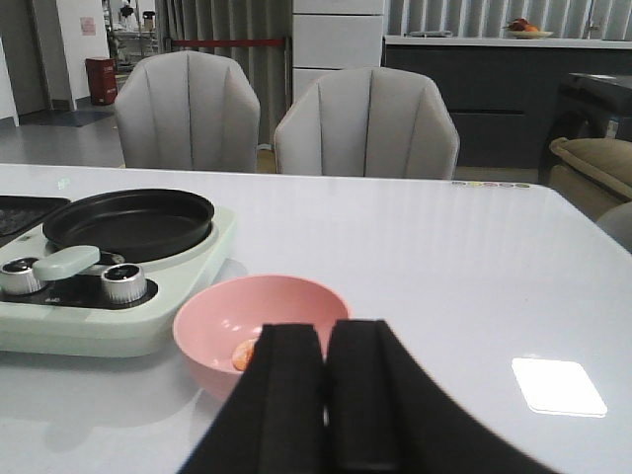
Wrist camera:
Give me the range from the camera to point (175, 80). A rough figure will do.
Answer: 6 ft from the camera.
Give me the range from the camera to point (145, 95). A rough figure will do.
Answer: 6 ft from the camera.
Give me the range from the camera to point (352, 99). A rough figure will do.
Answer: 4 ft from the camera.
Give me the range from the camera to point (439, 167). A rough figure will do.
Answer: 4 ft from the camera.
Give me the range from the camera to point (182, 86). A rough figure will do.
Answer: 6 ft from the camera.
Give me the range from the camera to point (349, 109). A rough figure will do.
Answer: 4 ft from the camera.
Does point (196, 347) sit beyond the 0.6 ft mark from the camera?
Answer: yep
